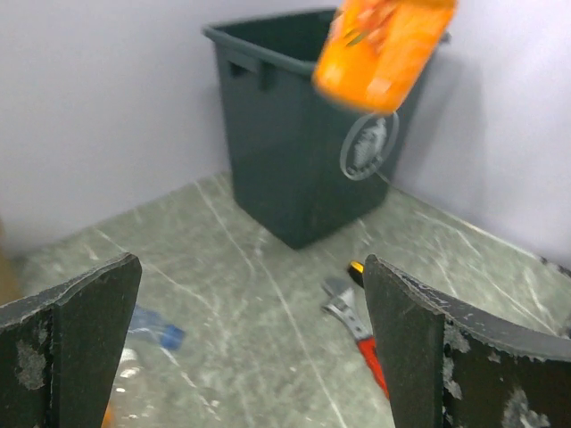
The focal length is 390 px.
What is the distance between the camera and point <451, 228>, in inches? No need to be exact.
Approx. 31 inches.
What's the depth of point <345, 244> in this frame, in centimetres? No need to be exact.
Approx. 73 centimetres.
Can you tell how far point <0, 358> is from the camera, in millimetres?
Approx. 68 millimetres.
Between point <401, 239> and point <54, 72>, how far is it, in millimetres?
Approx. 663 millimetres.
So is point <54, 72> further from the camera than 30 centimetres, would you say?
Yes.
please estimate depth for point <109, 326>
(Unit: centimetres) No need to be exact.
Approx. 12 centimetres.
